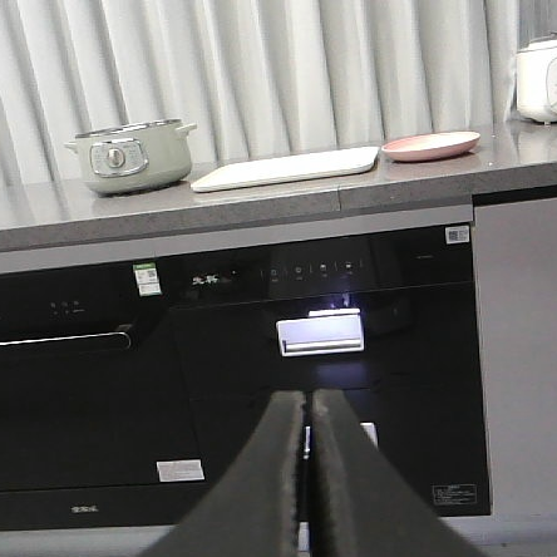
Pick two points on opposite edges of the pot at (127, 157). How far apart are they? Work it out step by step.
Physical span ~ 25.0 cm
Endpoints: (80, 164), (189, 150)
Span in pixels = sqrt((189 - 80)**2 + (164 - 150)**2) = 110 px
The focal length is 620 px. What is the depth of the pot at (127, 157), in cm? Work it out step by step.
Depth = focal length * physical span / span in pixels = 620 * 25.0 / 110 = 140.9 cm
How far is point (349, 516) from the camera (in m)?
0.077
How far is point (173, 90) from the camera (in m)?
1.740
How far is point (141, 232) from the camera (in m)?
1.162
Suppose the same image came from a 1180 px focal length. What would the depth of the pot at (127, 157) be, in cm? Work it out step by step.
Depth = focal length * physical span / span in pixels = 1180 * 25.0 / 110 = 268.2 cm
